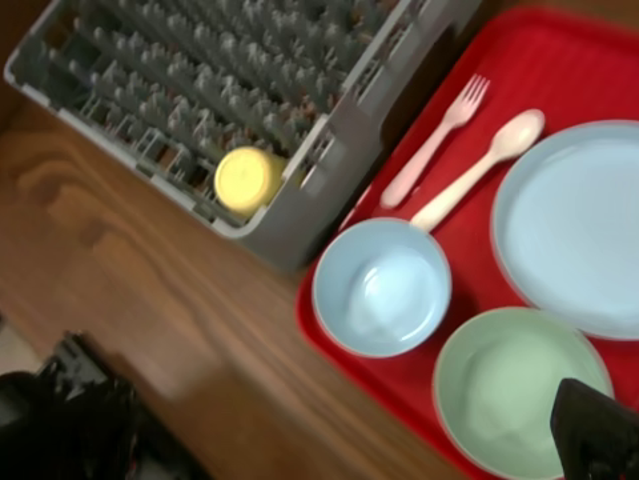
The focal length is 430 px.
Not the pixel distance, the real one: how far is point x=595, y=194 from point x=294, y=147? Use mm. 309 mm
For the log: distance between point x=565, y=368 and point x=133, y=130? Use mm. 568 mm
What's the depth of point x=406, y=370 in this frame? Use mm. 378 mm
How far back from the lens is point x=565, y=368? Use mm. 326 mm
